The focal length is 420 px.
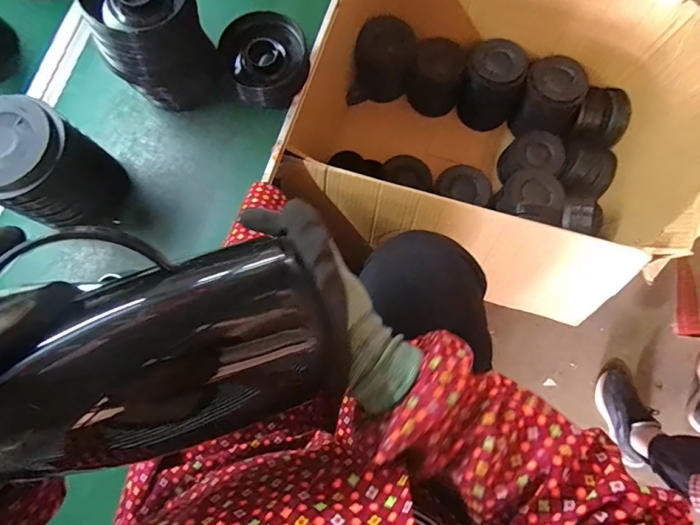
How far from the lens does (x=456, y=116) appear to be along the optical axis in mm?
1040

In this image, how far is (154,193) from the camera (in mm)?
606

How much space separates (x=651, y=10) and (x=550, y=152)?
291 millimetres

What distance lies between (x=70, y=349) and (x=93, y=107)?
1.662 ft

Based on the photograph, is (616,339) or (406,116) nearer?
(406,116)

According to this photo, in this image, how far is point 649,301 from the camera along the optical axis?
4.307 ft

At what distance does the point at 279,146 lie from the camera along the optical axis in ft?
2.003

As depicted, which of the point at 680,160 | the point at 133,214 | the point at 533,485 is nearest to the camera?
the point at 533,485

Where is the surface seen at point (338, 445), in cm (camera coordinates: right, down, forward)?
(-1.1, 18.5, 42.5)

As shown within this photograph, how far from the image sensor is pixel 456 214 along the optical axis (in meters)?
0.633

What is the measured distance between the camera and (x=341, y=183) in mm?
642

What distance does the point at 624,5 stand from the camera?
0.750 m

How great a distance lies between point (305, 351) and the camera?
0.290 m

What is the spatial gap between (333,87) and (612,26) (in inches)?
22.71

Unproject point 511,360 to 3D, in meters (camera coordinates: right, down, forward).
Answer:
(0.508, 0.306, 1.294)

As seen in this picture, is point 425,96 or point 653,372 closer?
point 425,96

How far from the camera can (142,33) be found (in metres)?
0.493

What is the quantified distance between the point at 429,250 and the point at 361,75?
64.2 centimetres

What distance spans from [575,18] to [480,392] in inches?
33.84

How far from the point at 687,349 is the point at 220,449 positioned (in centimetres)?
144.6

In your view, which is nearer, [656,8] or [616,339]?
[656,8]

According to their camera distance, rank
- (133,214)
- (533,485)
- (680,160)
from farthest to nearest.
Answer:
(680,160) > (133,214) > (533,485)

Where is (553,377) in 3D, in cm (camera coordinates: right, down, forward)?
(62.1, 34.9, 125.2)
